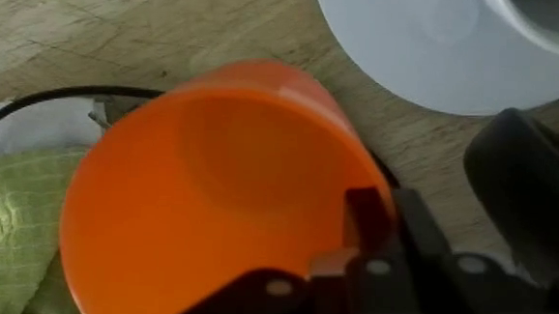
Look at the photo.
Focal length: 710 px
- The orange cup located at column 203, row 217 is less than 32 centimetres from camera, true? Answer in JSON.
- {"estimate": true}
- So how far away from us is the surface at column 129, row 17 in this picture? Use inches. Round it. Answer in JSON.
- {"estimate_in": 15}
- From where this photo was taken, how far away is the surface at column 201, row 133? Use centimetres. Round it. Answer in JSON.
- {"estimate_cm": 22}
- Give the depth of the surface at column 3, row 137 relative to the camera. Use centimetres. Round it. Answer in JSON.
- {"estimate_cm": 40}
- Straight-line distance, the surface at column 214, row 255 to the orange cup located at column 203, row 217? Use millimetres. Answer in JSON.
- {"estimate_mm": 12}
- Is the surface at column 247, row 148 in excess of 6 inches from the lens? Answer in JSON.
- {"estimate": true}
